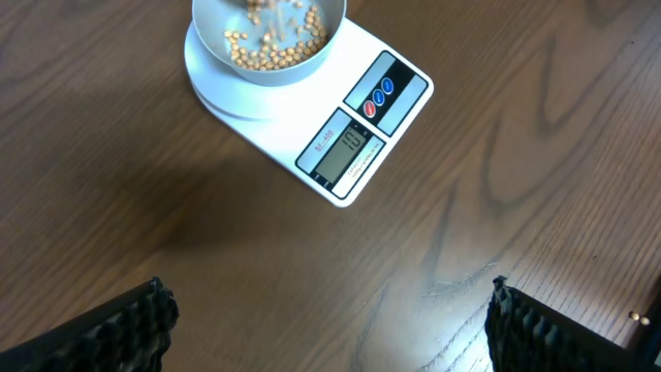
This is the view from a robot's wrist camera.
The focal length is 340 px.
Left/right offset of the white scale at (294, 123) with respect to the end effector?
1. 1.3 in to the right
2. 1.3 in to the left
2

how much further does the gripper need to advance to be level with the white scale at (294, 123)
1. 2.3 in
2. 4.5 in
3. 17.3 in
4. 8.8 in
4

